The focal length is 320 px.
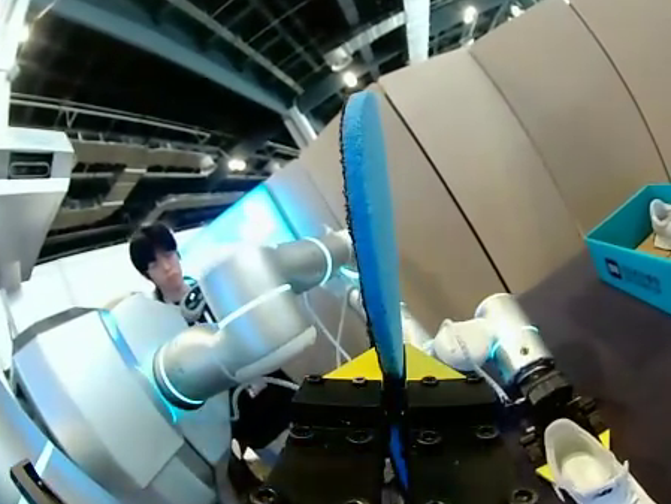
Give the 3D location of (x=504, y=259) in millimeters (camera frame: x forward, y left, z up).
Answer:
(1604, -952, -54)

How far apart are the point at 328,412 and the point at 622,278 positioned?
0.774 metres

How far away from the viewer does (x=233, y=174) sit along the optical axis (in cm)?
657.0

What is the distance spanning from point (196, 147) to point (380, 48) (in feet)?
13.409

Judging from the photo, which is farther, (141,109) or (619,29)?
(141,109)

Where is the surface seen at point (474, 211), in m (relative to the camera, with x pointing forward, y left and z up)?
(1.591, -0.756, 0.218)

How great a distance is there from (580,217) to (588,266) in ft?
4.008

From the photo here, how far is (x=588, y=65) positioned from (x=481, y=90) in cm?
74.6

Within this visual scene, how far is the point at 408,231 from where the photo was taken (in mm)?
1777

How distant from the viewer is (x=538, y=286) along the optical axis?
86.1cm

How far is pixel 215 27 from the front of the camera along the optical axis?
331.5 centimetres

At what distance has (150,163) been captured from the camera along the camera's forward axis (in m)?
4.887

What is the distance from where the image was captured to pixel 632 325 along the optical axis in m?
0.418

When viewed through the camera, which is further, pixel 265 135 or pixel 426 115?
pixel 265 135

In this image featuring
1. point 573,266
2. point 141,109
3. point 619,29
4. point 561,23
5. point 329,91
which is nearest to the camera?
point 573,266

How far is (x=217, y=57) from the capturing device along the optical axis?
13.152 feet

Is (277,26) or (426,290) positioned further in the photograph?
(277,26)

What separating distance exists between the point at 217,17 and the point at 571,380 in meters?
4.933

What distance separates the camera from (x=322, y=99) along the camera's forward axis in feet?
19.014

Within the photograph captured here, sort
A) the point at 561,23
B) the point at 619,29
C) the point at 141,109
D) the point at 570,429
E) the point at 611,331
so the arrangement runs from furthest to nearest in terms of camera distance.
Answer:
the point at 141,109 → the point at 561,23 → the point at 619,29 → the point at 611,331 → the point at 570,429

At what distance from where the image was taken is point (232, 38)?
12.102ft

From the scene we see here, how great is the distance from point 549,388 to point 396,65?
22.268 ft

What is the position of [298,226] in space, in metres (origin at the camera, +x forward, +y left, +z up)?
(2.103, 0.253, 0.167)
